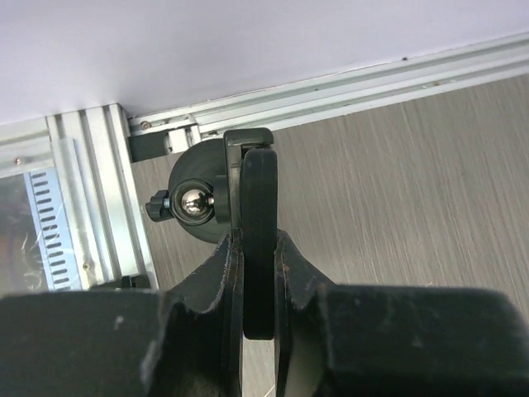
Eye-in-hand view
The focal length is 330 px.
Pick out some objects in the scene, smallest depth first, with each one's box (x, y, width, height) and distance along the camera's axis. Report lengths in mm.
- light blue slotted strip: [24, 167, 58, 124]; 388 mm
- aluminum profile frame: [129, 33, 400, 107]; 445 mm

